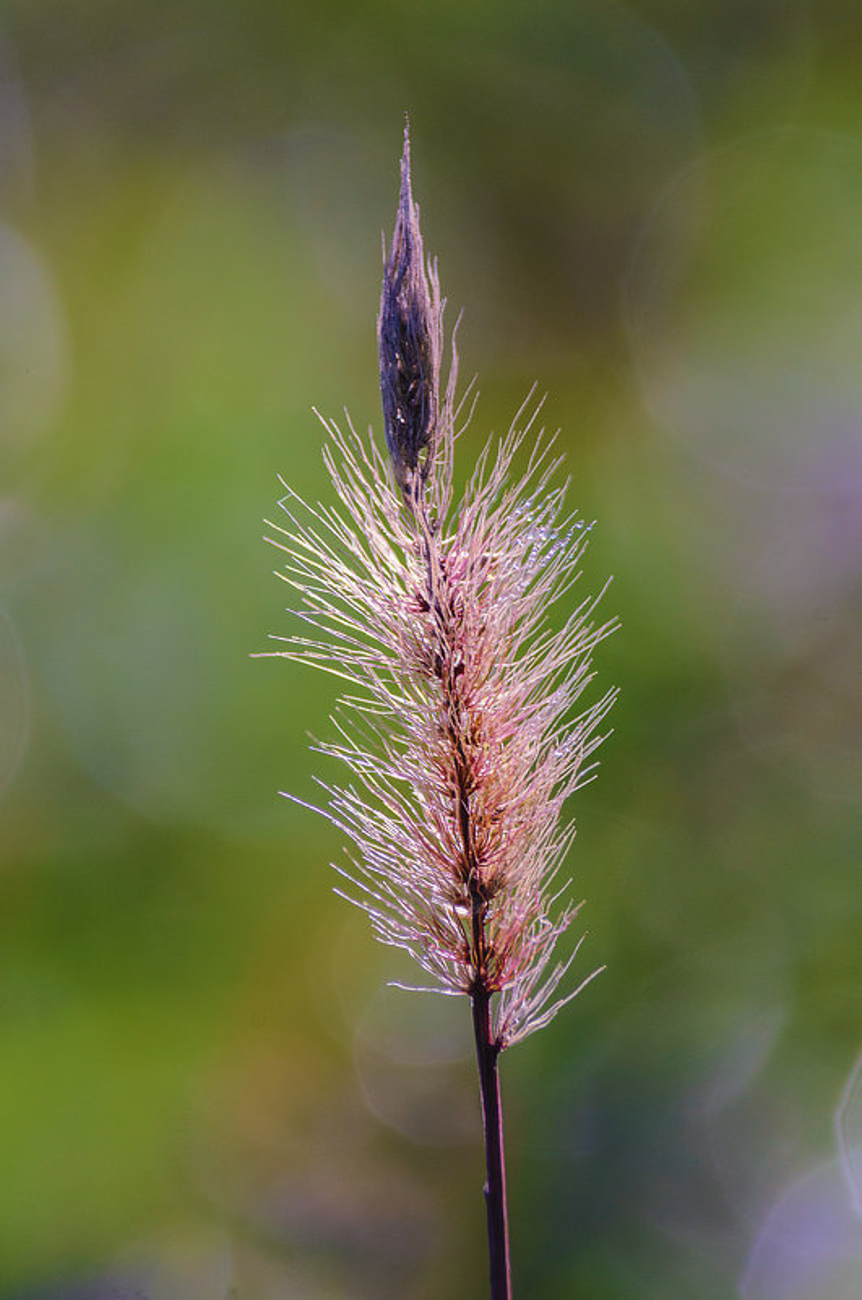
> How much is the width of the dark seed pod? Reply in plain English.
The dark seed pod is roughly 4 mm across.
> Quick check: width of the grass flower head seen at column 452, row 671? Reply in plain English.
To grasp the grass flower head seen at column 452, row 671, the gripper must open about 26 mm.
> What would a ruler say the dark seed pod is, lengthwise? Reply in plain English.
The longest visible dimension of the dark seed pod is 27 mm.
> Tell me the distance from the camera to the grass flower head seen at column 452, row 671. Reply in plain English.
From the viewpoint of this photo, the grass flower head seen at column 452, row 671 is 124 mm away.
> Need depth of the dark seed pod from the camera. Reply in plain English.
From where the picture was taken, the dark seed pod is about 117 mm away.
